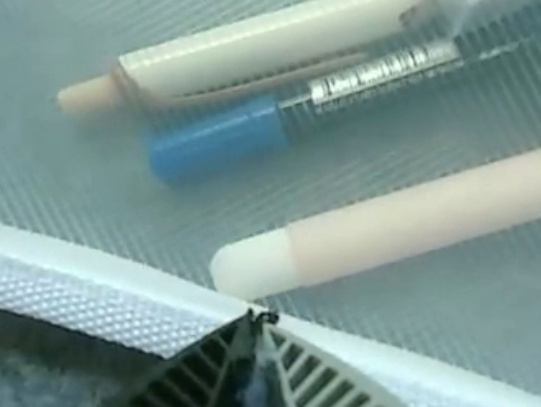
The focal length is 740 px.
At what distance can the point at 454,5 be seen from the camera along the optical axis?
15.8cm

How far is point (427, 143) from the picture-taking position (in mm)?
154

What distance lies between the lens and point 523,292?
148 mm

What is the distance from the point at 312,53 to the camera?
157 millimetres

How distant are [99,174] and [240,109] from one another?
3.2 cm

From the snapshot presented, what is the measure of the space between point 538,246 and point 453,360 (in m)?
0.03

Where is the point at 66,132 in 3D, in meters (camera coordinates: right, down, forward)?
(-0.042, -0.015, 0.155)

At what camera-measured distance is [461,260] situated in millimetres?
150

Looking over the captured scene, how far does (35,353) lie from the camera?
14.6 centimetres

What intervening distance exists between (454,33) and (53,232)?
94 millimetres

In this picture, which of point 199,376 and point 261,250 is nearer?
point 199,376

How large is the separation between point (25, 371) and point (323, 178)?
7.1cm

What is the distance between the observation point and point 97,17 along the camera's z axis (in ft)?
0.52

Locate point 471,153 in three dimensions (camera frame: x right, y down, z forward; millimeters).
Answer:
(42, -10, 154)

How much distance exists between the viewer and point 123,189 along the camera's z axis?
15.3 centimetres

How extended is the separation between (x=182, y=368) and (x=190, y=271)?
0.122ft

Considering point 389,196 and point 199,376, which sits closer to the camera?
point 199,376

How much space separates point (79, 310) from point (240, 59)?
0.06 m

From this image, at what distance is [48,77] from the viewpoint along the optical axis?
0.16 m

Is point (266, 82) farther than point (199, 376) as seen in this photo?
Yes

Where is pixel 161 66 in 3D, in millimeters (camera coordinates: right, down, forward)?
(-23, -29, 156)
